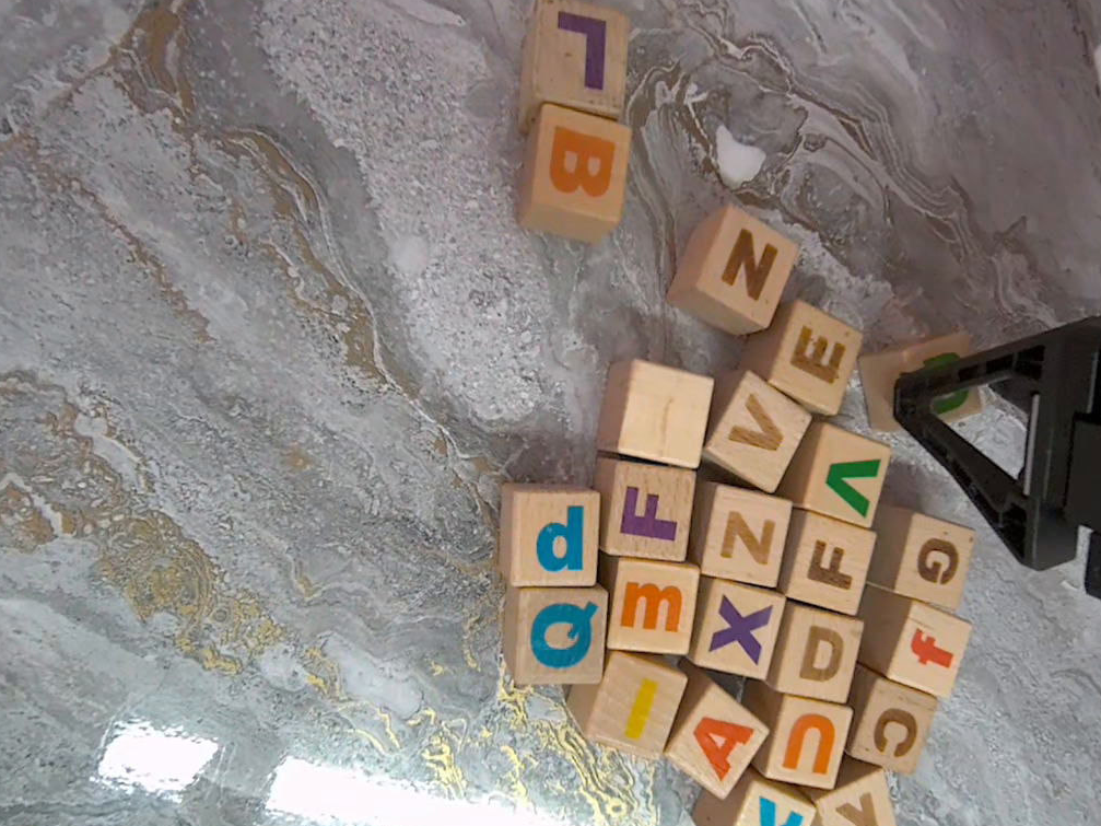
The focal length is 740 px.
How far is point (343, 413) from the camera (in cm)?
24.7
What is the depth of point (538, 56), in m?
0.225
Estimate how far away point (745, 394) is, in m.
0.251
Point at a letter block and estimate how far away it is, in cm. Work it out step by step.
Position in the image: (801, 352)
Edges: (762, 331), (849, 378)
Span in the image = √((849 - 762)² + (378 - 331)²) = 99 px
Real span ≈ 3.5 cm
Depth = focal length · real span / span in the image = 740 · 3.5 / 99 = 26.2 cm
